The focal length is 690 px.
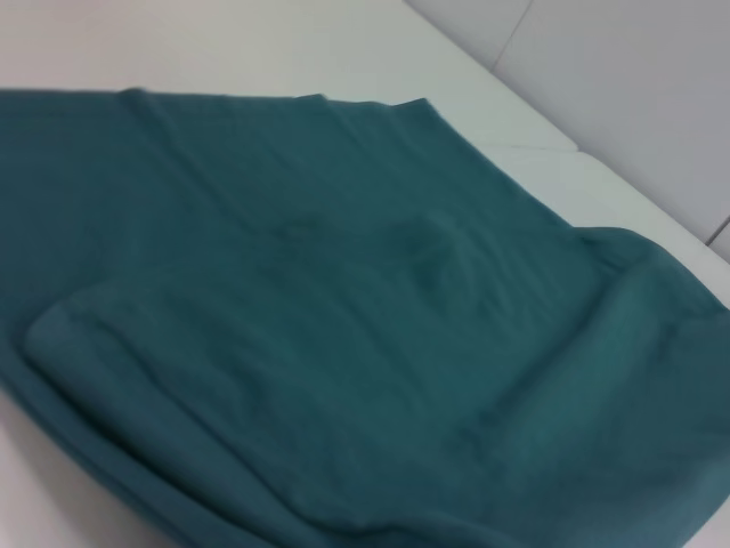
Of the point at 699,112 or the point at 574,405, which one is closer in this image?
the point at 574,405

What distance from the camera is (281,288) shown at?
364 mm

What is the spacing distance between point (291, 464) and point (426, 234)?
23.6 centimetres

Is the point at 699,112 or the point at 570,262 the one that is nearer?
the point at 570,262

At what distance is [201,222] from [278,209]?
60 mm

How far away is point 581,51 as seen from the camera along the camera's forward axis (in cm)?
91.0

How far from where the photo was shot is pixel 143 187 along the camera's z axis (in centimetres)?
37.8

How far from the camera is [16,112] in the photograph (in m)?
0.378

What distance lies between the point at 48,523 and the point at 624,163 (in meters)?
0.829

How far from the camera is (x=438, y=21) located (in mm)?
1049

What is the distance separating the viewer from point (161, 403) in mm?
267

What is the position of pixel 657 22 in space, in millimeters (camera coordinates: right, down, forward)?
(360, -308, 843)

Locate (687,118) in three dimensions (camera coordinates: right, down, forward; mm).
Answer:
(392, -191, 835)

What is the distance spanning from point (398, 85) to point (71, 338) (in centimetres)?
54.8

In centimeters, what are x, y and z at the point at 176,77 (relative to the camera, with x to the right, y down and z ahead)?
(-13.1, -14.5, 50.4)

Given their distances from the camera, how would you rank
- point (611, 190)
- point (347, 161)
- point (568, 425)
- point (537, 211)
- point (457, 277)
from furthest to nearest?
point (611, 190), point (537, 211), point (347, 161), point (457, 277), point (568, 425)

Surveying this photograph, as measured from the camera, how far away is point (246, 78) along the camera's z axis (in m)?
0.564

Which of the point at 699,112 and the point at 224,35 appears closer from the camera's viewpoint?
the point at 224,35

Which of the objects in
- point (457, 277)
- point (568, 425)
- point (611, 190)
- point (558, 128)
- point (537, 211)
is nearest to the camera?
point (568, 425)

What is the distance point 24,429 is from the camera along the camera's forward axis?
24.4 centimetres

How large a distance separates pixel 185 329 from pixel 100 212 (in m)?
0.084

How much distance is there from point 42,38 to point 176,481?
1.112 ft

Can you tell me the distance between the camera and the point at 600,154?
910 mm
